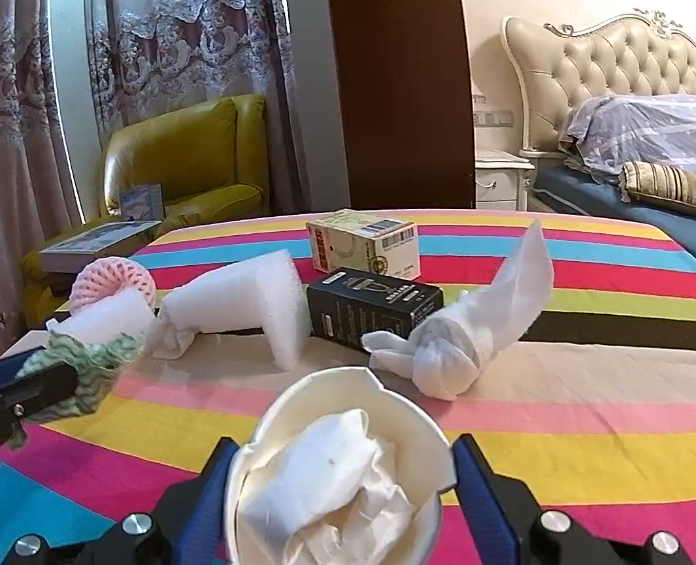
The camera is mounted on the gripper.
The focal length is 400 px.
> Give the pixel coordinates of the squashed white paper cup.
(336, 502)
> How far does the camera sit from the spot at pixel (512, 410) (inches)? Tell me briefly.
7.8 inches.
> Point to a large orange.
There isn't a large orange in this view.
